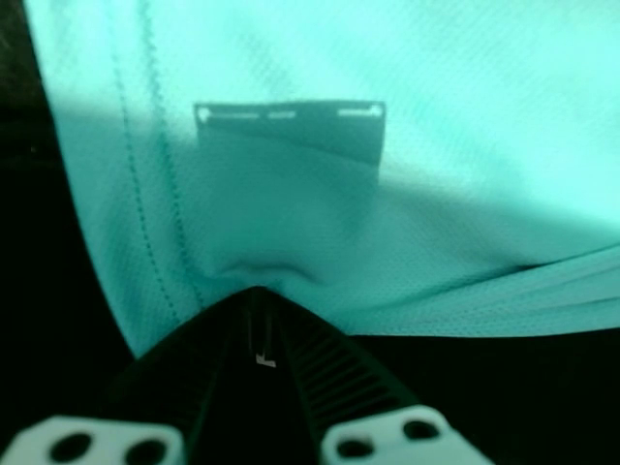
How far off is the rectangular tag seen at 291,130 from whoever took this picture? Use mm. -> The estimated depth of the rectangular tag seen at 291,130 from the camera is 107 millimeters.
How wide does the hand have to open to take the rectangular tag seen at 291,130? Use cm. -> The real-world width of the rectangular tag seen at 291,130 is close to 4.7 centimeters.
